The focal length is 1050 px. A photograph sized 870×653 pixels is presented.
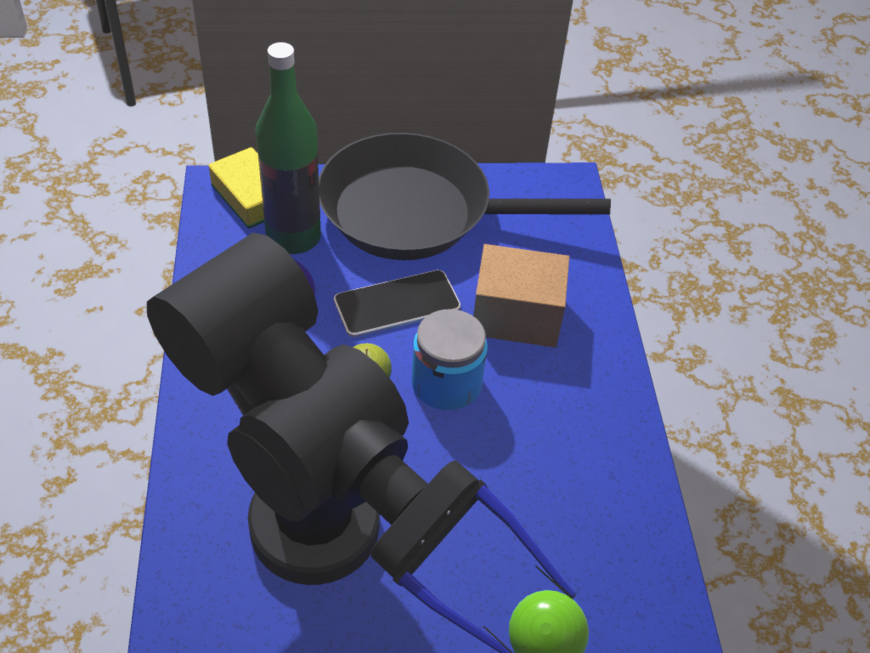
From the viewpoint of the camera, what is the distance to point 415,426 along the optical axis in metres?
1.259

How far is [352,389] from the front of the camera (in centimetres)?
95.8

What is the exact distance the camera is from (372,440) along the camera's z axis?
3.091 ft

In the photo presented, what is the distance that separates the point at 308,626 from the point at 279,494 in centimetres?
17.4

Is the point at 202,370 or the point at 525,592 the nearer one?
the point at 202,370

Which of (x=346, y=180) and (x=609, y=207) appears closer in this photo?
(x=609, y=207)

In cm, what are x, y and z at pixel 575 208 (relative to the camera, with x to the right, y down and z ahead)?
(19.1, -16.0, 143.2)

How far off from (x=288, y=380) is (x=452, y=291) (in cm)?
47.7

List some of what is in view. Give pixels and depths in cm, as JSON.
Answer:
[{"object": "bottle", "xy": [288, 159], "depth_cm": 130.6}, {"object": "pan", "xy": [418, 195], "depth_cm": 151.6}]

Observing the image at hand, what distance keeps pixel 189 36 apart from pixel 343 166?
6.524ft

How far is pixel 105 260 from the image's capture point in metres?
2.641

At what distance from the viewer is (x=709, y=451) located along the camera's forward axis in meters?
2.360

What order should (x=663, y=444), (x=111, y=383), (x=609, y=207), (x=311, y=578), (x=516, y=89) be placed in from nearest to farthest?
1. (x=311, y=578)
2. (x=663, y=444)
3. (x=609, y=207)
4. (x=516, y=89)
5. (x=111, y=383)

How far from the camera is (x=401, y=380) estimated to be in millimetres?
1303

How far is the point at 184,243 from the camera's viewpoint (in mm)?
1435

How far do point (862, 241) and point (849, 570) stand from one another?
3.343 ft

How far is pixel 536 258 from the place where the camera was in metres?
1.340

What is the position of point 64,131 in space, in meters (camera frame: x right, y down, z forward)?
(-1.040, -0.547, 2.952)
